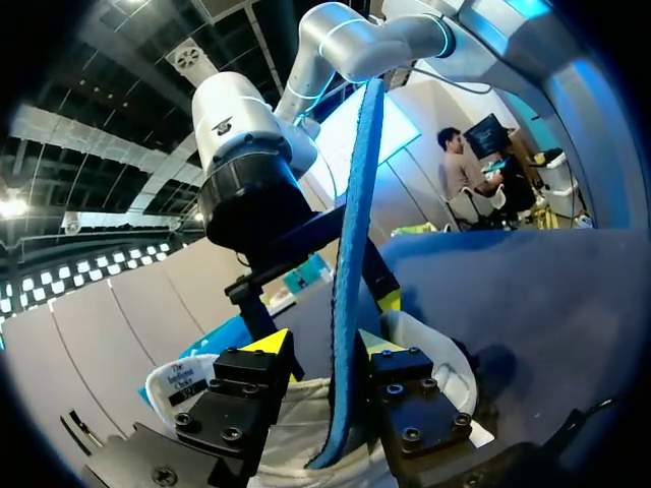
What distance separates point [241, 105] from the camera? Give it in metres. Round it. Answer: 0.2 metres
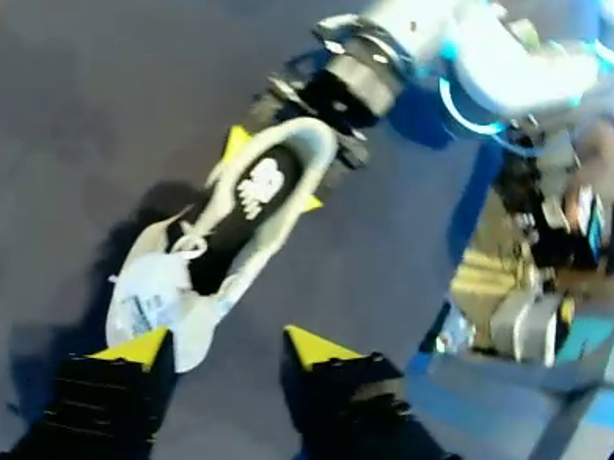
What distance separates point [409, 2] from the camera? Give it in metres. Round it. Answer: 0.3 metres
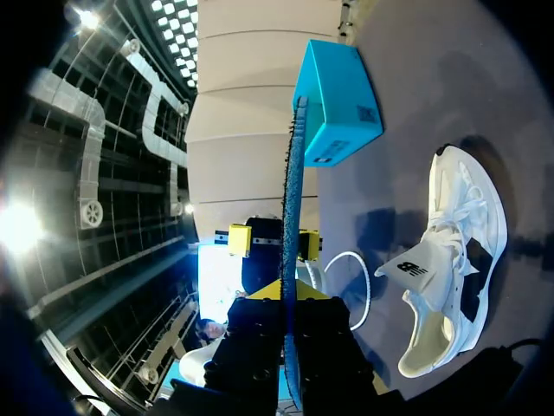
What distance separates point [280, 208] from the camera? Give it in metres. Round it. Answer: 1.9 metres
